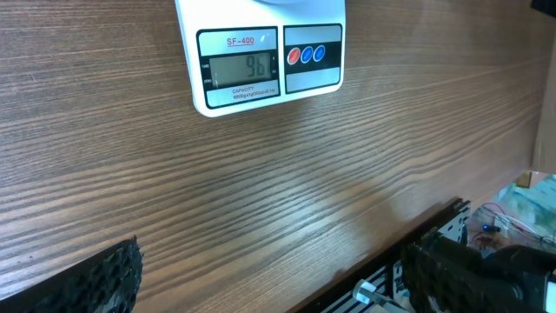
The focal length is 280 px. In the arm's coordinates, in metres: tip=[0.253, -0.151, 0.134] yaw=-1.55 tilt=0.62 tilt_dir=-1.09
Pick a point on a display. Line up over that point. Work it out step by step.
Display: pixel (236, 69)
Spot straight below the gripper: (174, 168)
Offset right in the picture ~ 0.046 m
Offset up in the picture ~ 0.074 m
Picture right, in the arm's axes = (cos(yaw), sin(yaw)) = (cos(-1.55), sin(-1.55)) = (0.021, -1.000)
Picture up, in the arm's axes = (-sin(yaw), cos(yaw)) = (1.000, 0.021)
Move = offset right * picture right + offset up * picture up = 0.046 * (0.021, -1.000) + 0.074 * (1.000, 0.021) = (0.075, -0.044) m
Goal = tip + move = (0.253, -0.151) + (0.075, -0.044) = (0.328, -0.195) m
Length of the move = sqrt(0.075**2 + (-0.044)**2) = 0.087 m
Lined up to begin with (within 0.02 m)? 0.087 >= 0.02, so no
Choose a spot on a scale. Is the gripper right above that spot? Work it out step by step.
Scale: pixel (265, 46)
Spot straight below the gripper: (174, 168)
Offset right in the picture ~ 0.069 m
Offset up in the picture ~ 0.094 m
Picture right, in the arm's axes = (cos(yaw), sin(yaw)) = (cos(-1.55), sin(-1.55)) = (0.021, -1.000)
Picture up, in the arm's axes = (-sin(yaw), cos(yaw)) = (1.000, 0.021)
Move = offset right * picture right + offset up * picture up = 0.069 * (0.021, -1.000) + 0.094 * (1.000, 0.021) = (0.095, -0.067) m
Goal = tip + move = (0.253, -0.151) + (0.095, -0.067) = (0.348, -0.218) m
Length of the move = sqrt(0.095**2 + (-0.067)**2) = 0.116 m
Lined up (within 0.02 m)? 0.116 >= 0.02, so no
